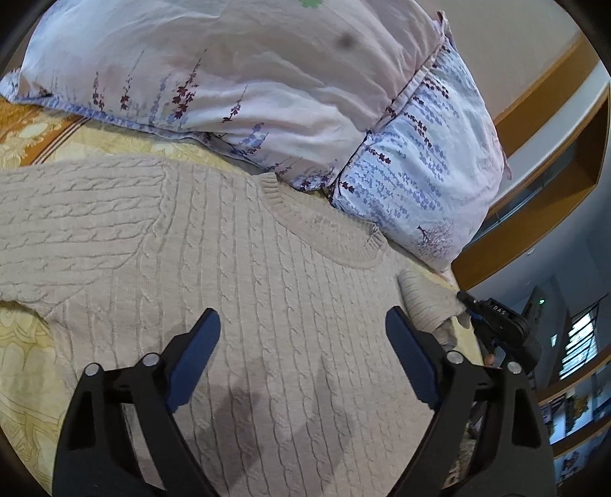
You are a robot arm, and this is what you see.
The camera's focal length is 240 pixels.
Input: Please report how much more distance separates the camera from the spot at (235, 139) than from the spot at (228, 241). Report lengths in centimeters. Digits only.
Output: 4.4
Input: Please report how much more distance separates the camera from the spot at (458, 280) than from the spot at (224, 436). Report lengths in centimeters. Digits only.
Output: 141.5
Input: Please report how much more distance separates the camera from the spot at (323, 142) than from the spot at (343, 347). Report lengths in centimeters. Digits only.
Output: 5.4
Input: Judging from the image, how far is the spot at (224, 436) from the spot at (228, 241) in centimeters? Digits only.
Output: 14.5
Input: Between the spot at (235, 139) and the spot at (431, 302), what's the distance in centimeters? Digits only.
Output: 32.6
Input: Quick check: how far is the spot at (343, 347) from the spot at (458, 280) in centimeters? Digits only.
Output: 175.6
